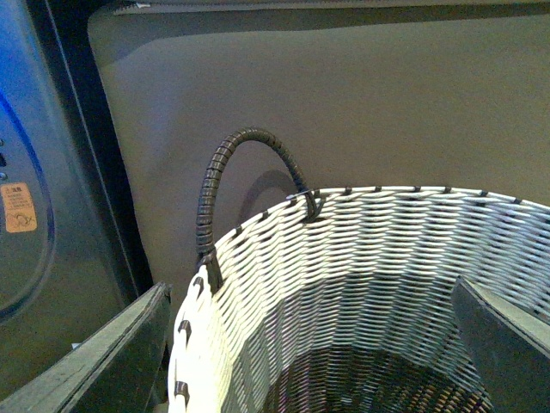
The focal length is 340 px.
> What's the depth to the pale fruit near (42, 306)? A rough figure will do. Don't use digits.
No pale fruit in view.
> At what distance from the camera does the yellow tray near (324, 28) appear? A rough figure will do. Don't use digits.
No yellow tray visible.
